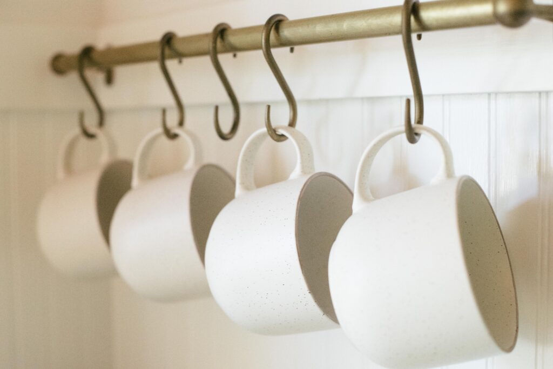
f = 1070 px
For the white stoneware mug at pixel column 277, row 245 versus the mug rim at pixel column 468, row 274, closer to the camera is the mug rim.
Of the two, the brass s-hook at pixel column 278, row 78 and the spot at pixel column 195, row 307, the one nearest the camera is the brass s-hook at pixel column 278, row 78.
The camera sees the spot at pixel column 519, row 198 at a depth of 58.5 cm.
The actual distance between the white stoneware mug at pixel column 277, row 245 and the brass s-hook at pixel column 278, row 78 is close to 10.0 cm.
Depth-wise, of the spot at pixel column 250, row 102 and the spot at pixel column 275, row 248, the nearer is the spot at pixel column 275, row 248.
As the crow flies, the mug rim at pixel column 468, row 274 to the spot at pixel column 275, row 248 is 12.2 cm.
